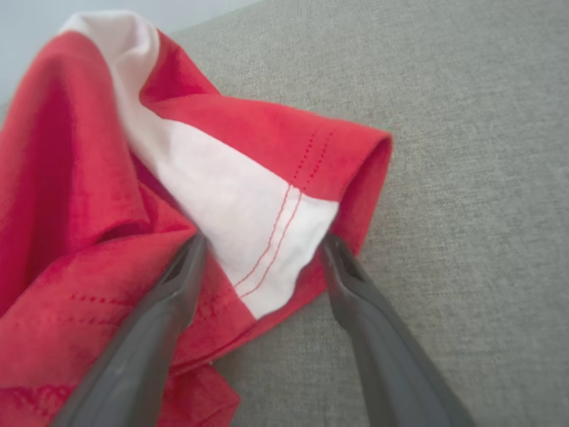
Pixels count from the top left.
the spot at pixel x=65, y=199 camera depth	8.5 centimetres
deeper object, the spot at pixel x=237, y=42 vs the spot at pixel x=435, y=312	the spot at pixel x=237, y=42
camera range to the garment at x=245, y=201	9.6 centimetres
